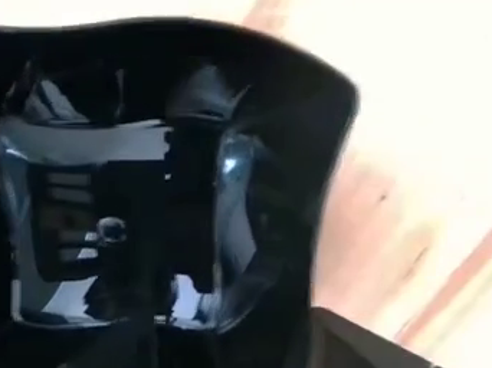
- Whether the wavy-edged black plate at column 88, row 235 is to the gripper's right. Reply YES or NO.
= NO
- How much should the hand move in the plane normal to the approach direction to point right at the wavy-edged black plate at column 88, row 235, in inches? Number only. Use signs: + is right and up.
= -1.4, 0.8
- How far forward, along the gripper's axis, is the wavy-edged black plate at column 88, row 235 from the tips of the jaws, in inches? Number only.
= 0.3
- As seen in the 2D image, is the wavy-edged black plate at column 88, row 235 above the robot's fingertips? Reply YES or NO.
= YES
